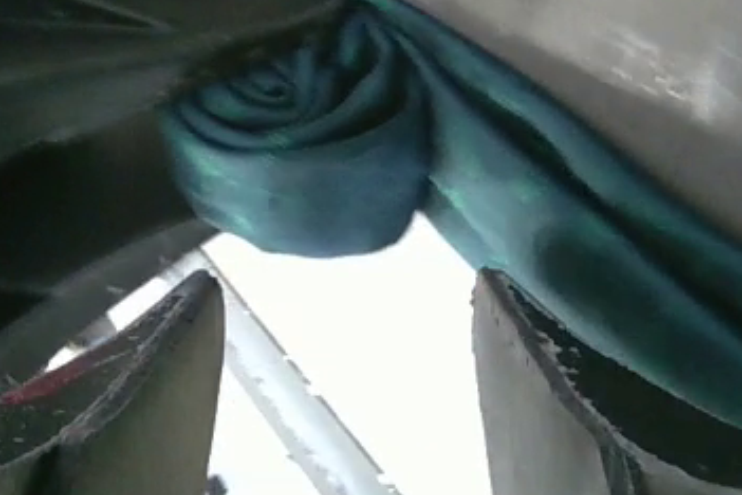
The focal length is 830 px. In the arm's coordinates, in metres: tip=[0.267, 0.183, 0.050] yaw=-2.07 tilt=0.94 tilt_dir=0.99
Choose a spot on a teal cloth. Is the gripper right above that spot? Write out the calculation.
Teal cloth: at (311, 155)
Spot straight below the gripper: (479, 209)
Offset right in the image: about -0.021 m
Offset up in the image: about 0.012 m
Image right, in the arm's axes = (cos(yaw), sin(yaw)) = (cos(-2.07), sin(-2.07)) = (-0.479, -0.878)
Image up, in the arm's axes = (-sin(yaw), cos(yaw)) = (0.878, -0.479)
Move = offset right * image right + offset up * image up = -0.021 * (-0.479, -0.878) + 0.012 * (0.878, -0.479) = (0.021, 0.013) m
Target = tip + move = (0.267, 0.183) + (0.021, 0.013) = (0.288, 0.196) m
Length of the move = sqrt(0.021^2 + 0.013^2) = 0.025 m
Lined up (within 0.02 m)? 0.025 >= 0.02, so no
